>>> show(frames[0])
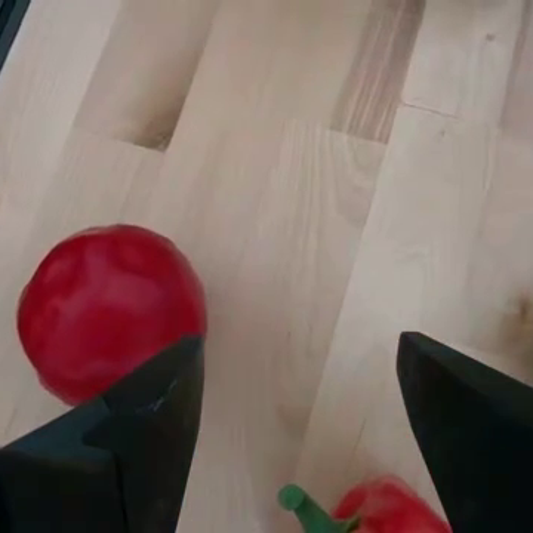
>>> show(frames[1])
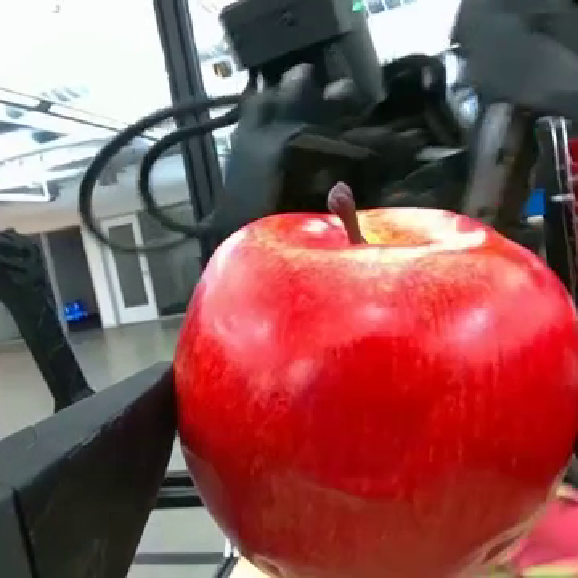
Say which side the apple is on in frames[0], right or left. left
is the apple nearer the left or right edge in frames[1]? right
